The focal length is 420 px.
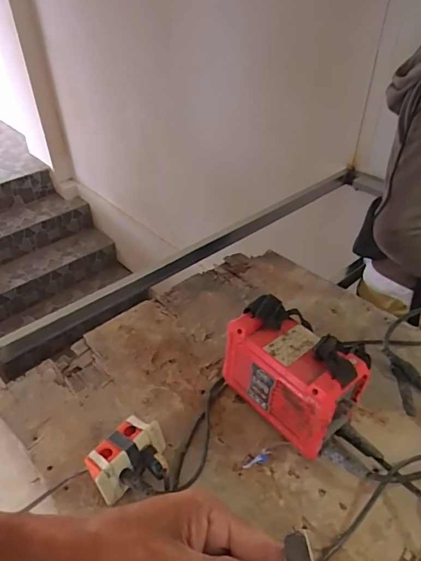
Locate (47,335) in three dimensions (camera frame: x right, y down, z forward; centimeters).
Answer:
(-36.5, 12.2, 93.6)

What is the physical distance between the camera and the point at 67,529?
0.251 meters

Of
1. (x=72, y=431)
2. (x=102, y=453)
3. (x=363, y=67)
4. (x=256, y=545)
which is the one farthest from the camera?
(x=363, y=67)

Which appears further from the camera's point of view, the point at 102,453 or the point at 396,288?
the point at 396,288

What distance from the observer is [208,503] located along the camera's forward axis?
0.837 ft

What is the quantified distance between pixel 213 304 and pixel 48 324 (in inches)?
14.42

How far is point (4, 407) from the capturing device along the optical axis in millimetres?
730

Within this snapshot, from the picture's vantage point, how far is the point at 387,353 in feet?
2.654

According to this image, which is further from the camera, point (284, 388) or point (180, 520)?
point (284, 388)

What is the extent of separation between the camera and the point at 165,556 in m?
0.226

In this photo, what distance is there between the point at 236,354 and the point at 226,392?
10.7 cm

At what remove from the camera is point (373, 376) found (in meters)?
0.790

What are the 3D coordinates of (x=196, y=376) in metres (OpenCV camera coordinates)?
(-0.026, 0.180, 0.784)

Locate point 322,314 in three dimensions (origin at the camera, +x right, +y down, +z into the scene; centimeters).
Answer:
(24.3, 7.4, 91.4)

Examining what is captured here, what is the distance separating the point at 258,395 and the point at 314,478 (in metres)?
0.147

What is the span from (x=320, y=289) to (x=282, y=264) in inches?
4.52

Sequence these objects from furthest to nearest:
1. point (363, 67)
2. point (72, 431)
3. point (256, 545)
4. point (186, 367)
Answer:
point (363, 67) > point (186, 367) > point (72, 431) > point (256, 545)

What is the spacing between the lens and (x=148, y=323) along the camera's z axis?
0.886 meters

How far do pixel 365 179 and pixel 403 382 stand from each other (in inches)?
32.97

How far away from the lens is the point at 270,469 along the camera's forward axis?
651 millimetres

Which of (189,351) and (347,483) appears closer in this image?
(347,483)

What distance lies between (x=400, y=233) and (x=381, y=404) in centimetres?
31.1

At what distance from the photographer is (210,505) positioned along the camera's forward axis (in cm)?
25.4
